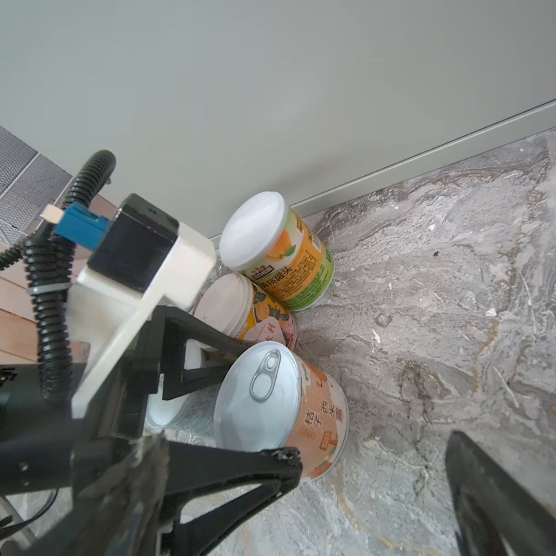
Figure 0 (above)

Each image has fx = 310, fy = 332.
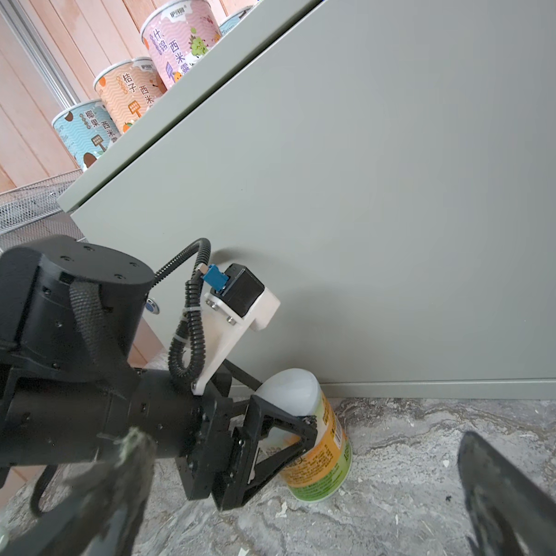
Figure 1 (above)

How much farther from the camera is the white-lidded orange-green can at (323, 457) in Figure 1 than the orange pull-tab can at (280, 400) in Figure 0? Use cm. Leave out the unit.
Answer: 8.7
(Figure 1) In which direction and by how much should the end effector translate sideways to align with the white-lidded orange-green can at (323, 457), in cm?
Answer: 2.1 to the right
